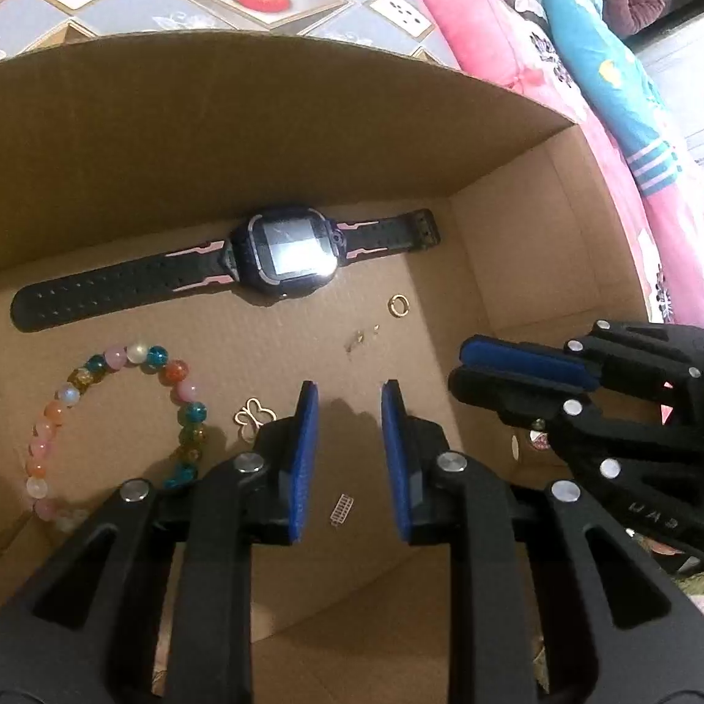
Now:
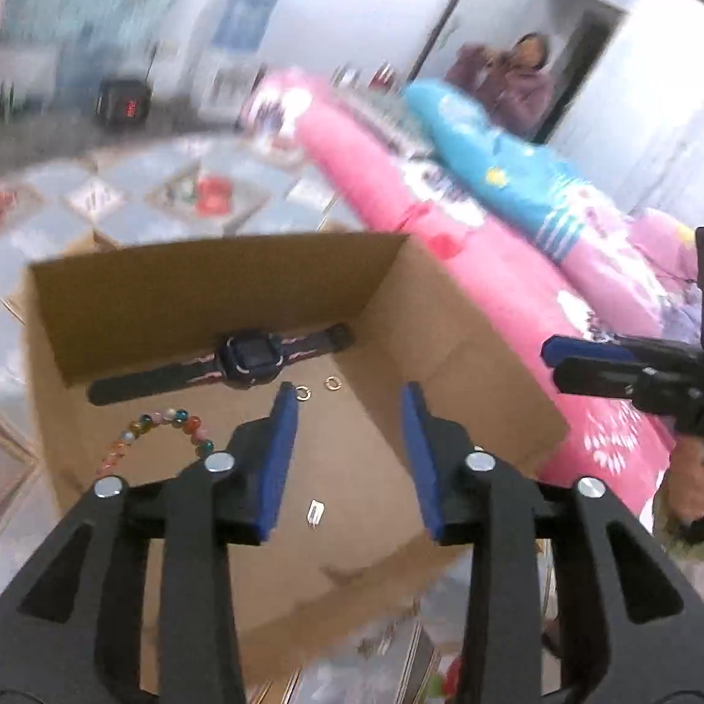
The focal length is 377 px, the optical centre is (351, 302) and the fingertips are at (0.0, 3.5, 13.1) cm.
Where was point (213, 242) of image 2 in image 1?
[253, 44]
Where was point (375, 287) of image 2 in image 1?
[500, 163]
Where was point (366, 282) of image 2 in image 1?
[484, 152]
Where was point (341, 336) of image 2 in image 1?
[423, 228]
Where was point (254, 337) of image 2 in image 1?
[294, 217]
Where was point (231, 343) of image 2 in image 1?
[256, 225]
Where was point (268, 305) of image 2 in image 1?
[326, 166]
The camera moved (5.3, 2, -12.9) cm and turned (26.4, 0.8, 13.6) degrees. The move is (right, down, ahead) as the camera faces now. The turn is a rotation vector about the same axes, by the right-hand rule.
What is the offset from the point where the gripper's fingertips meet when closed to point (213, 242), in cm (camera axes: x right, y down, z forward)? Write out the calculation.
Match in image 1: (253, 44)
Lens distortion: too large to triangulate
Depth by eye ~ 22.2 cm
Right of the camera ~ -8.6 cm
Down from the camera ~ -3.7 cm
Offset = (right, down, depth) - fingertips = (-8.6, -3.7, 22.2) - (0.0, 3.5, 13.1) = (-8.6, -7.2, 9.1) cm
Is that point where the fingertips would close? no
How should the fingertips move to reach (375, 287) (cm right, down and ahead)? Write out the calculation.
Match in image 1: (500, 163)
Lens distortion: noticeable, but triangulation still works here
With the camera's turn undone = (500, 163) rotated by (-26.4, -0.8, -13.6) degrees = (469, 314)
Parallax in x = 469 - 375 = 94 px
Pixels from centre = 469 - 351 = 118 px
Depth = (focal length * move right - pixels from centre * move ahead) / parallax = (377 * 5.3 - 118 * (-12.9)) / 94 = (1998.1 - (-1522.2)) / 94 = 3520.3 / 94 = 37.5 cm
Right of the camera = (x - centre x) * depth / focal length = (375 - 351) * 37.5 / 377 = 2.4 cm
Down from the camera = (y - centre y) * depth / focal length = (287 - 302) * 37.5 / 377 = -1.5 cm
Offset = (right, down, depth) - fingertips = (2.4, -1.5, 37.5) - (0.0, 3.5, 13.1) = (2.4, -5.0, 24.4) cm
Is that point where the fingertips would close? no
